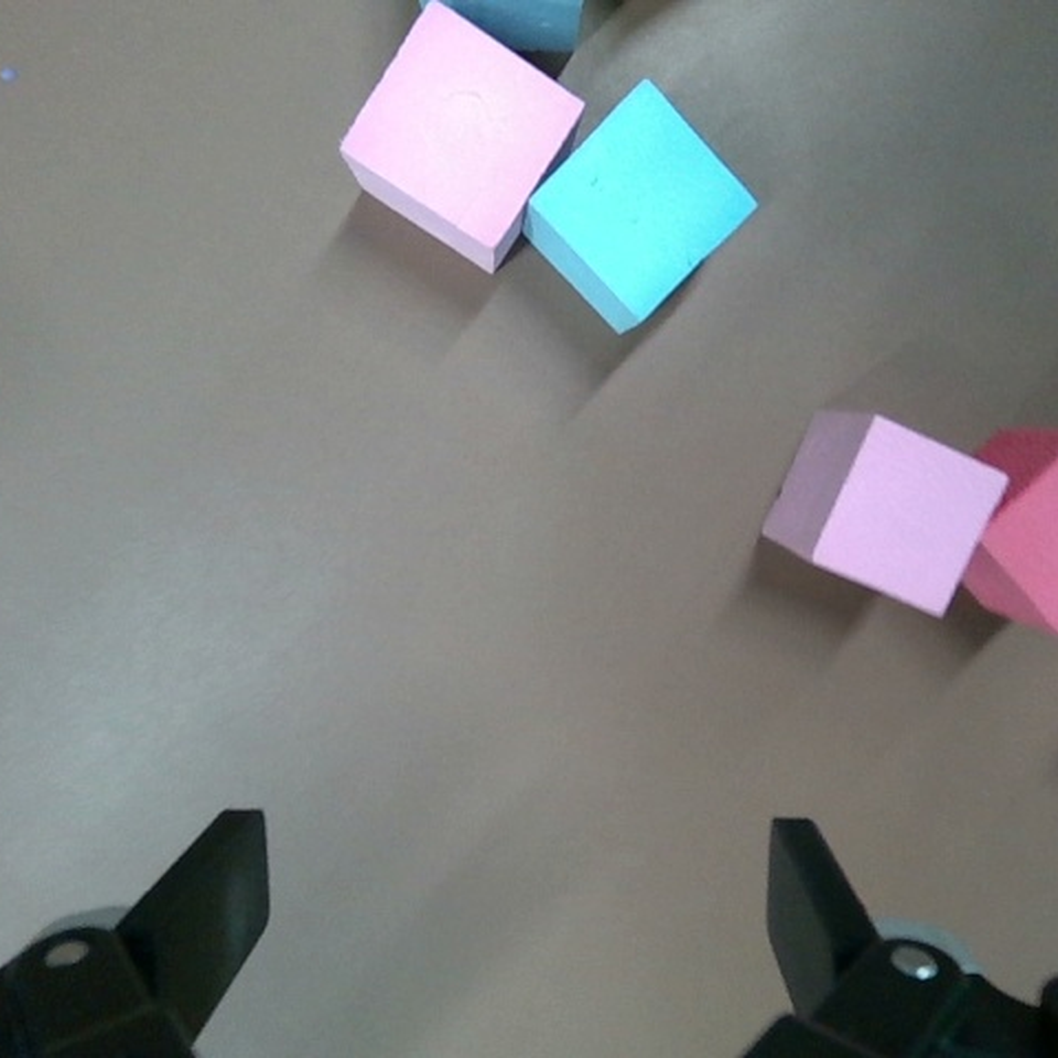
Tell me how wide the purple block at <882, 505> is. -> The span of the purple block at <882, 505> from edge to edge is 8.0 cm.
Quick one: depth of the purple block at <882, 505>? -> The image puts the purple block at <882, 505> at a depth of 32.2 cm.
